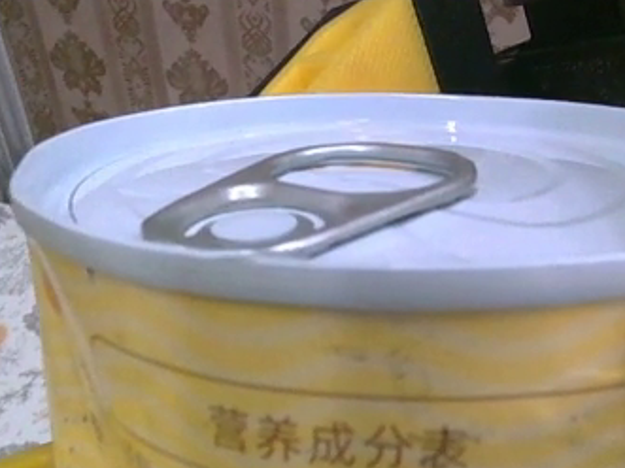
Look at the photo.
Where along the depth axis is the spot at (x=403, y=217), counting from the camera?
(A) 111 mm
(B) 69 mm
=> (B) 69 mm
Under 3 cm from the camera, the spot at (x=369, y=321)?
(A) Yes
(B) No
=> (B) No
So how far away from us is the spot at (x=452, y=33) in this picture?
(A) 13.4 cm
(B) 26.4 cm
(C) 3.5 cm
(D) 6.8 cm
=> (A) 13.4 cm
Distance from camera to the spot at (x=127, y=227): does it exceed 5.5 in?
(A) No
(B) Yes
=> (A) No
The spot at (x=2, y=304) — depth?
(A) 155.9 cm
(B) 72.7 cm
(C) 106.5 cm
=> (B) 72.7 cm
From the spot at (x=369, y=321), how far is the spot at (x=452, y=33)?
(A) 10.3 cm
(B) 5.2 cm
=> (A) 10.3 cm
